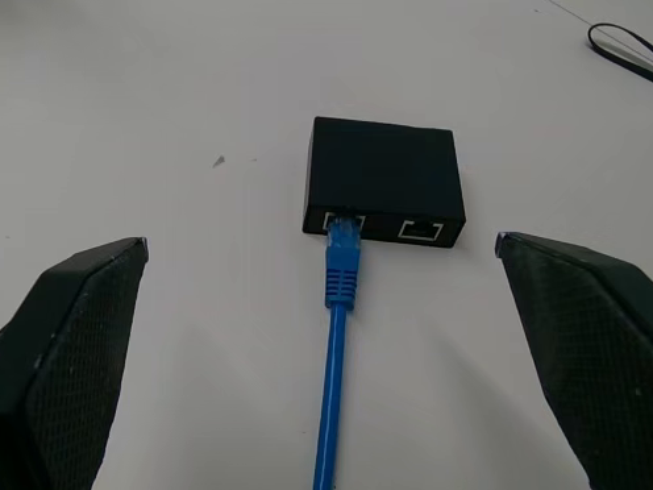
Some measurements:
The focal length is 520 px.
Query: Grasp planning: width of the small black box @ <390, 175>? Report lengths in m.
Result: about 0.054 metres
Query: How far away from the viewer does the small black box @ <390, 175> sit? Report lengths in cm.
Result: about 18.8 centimetres
